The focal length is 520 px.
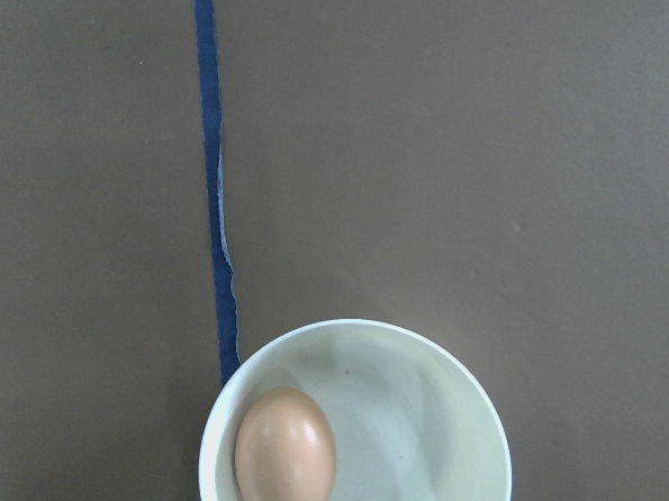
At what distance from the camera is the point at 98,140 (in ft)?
0.844

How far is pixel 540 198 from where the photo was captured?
0.248 metres

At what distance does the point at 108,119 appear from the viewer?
10.12 inches

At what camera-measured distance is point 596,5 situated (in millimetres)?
246

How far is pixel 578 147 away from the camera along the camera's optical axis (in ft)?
0.810

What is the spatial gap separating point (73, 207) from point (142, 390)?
96 millimetres

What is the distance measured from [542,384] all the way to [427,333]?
60 millimetres

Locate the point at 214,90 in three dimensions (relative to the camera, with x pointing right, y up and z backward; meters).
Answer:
(-0.058, 0.077, -0.255)

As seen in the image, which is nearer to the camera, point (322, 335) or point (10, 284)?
point (322, 335)

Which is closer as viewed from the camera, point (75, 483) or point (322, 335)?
point (322, 335)

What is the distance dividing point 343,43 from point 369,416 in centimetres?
17.9

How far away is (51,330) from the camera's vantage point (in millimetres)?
258

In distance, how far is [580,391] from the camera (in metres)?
0.246

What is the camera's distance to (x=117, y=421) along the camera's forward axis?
10.08 inches

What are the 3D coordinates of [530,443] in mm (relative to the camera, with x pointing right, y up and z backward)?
(93, -92, -247)

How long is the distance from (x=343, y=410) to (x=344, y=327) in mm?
60

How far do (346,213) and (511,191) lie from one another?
0.079 metres

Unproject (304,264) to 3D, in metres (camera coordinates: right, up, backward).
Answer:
(-0.015, -0.007, -0.253)

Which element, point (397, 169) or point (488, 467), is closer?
point (488, 467)

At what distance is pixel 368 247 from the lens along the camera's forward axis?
0.251 m

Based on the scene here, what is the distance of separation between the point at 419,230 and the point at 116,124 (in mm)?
156
